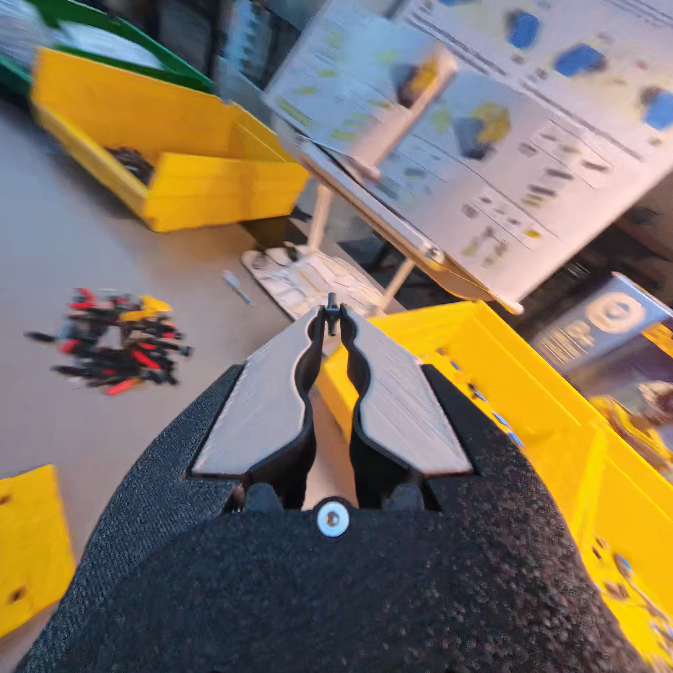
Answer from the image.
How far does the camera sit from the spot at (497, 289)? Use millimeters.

That's 250 millimeters.

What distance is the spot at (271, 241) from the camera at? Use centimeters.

Estimated at 46.4 centimeters.

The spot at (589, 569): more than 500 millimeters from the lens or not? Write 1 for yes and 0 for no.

0

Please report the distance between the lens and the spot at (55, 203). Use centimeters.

Roughly 31.2 centimeters from the viewpoint.

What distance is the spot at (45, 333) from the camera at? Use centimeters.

Maybe 22.3 centimeters.

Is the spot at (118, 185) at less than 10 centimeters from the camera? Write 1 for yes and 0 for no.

0

